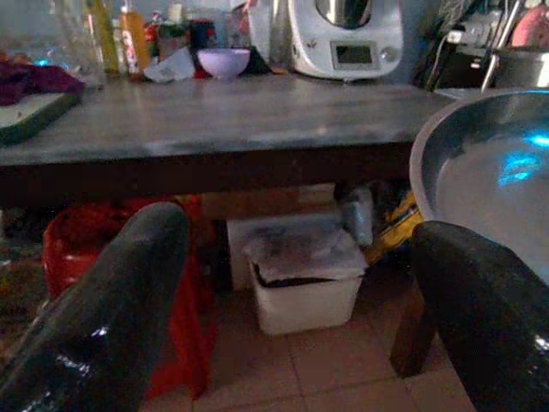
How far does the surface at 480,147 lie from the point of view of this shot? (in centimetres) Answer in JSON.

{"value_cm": 21.0}

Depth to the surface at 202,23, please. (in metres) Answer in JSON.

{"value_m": 0.915}

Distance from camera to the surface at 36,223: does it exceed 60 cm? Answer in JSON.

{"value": true}

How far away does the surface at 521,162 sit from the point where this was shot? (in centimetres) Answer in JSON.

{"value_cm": 20.2}

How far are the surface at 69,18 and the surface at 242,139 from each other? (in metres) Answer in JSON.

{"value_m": 0.678}

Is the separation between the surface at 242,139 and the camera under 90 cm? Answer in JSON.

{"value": true}

